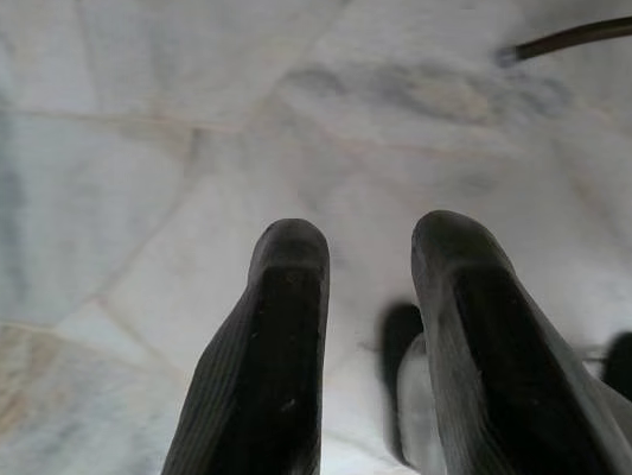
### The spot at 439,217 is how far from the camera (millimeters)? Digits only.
96

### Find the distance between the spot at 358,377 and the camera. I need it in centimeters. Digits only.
63.6

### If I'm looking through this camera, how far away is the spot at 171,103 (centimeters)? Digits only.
70.7

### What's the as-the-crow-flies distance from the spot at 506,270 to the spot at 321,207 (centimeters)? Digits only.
58.4

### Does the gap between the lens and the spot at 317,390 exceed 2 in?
Yes

